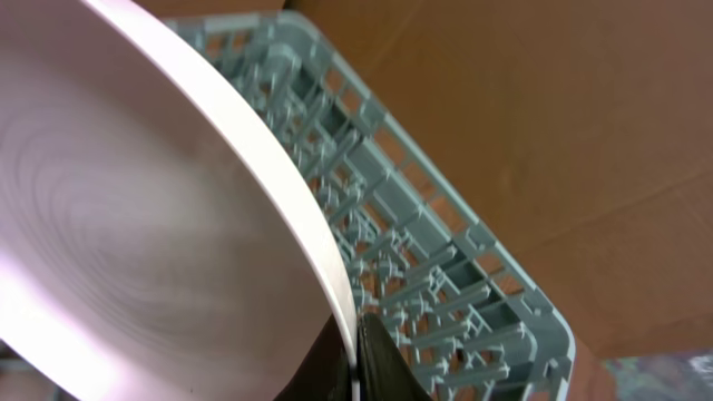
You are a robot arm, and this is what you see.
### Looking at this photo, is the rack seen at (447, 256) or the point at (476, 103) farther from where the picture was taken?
My answer is the point at (476, 103).

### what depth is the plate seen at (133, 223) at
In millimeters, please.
It's roughly 95 mm from the lens.

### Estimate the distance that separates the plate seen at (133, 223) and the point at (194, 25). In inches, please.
My estimate is 12.1 in.

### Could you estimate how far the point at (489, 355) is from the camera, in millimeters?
The camera is 406 mm from the point at (489, 355).

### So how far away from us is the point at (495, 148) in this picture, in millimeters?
Maybe 504 mm.

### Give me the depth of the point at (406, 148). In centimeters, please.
The camera is 41.1 cm from the point at (406, 148).

